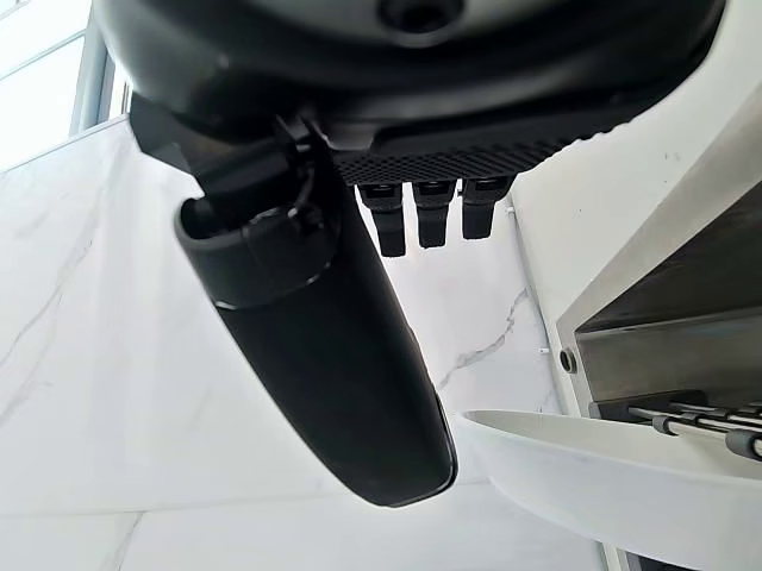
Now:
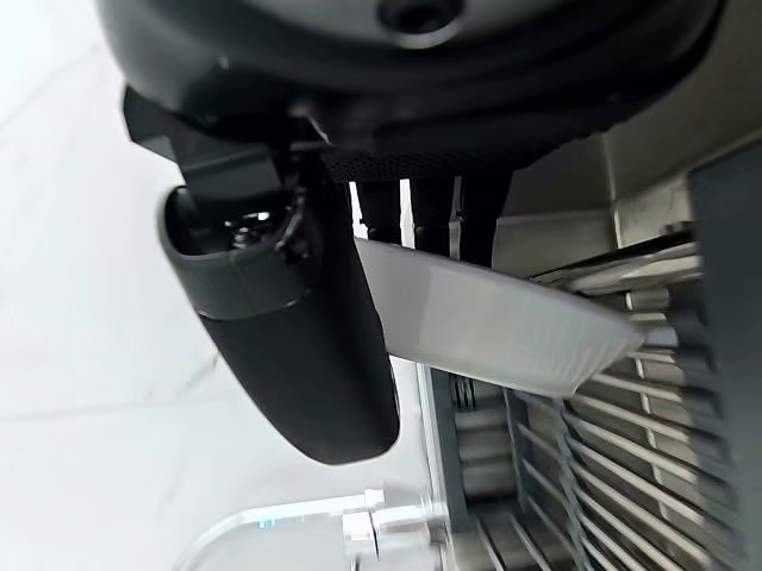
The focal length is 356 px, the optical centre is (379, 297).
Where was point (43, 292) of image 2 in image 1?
[234, 394]
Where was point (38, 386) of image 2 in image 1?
[229, 478]
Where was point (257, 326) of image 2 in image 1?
on the gripper
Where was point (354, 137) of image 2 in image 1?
on the gripper
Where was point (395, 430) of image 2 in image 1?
on the gripper
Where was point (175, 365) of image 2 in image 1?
hidden
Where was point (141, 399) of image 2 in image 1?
[310, 493]
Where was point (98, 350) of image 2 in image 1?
[275, 445]
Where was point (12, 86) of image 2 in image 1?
hidden
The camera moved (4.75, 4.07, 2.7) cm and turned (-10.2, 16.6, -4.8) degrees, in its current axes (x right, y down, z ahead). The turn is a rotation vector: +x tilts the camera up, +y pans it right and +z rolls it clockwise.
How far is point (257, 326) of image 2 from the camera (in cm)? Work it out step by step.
In image 1: it moves with the camera, so can't triangulate
Depth ≈ 5.7 cm
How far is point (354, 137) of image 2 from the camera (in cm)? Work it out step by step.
In image 1: it moves with the camera, so can't triangulate
Depth ≈ 5.0 cm
